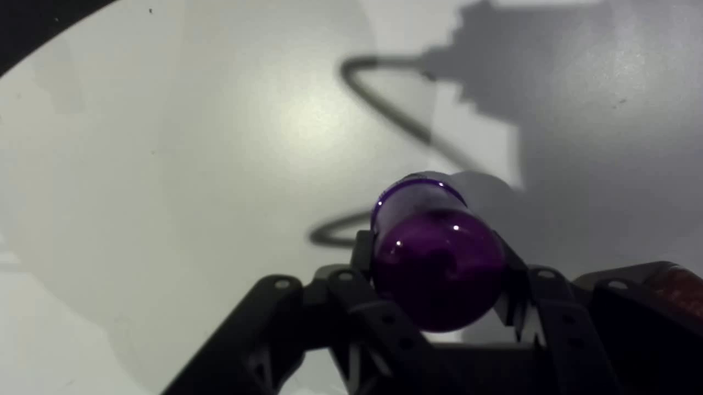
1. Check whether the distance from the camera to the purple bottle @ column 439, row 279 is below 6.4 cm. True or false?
false
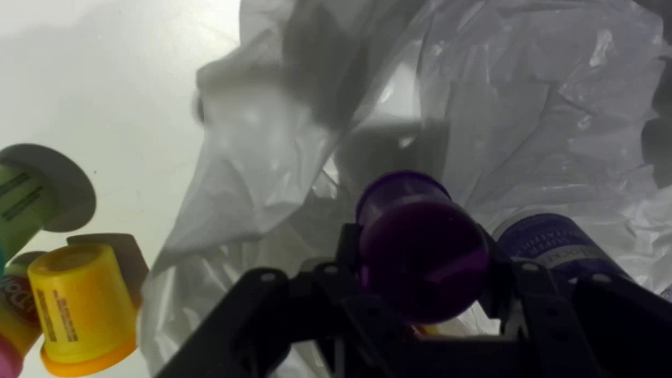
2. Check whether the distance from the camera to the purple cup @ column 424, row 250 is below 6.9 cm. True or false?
false
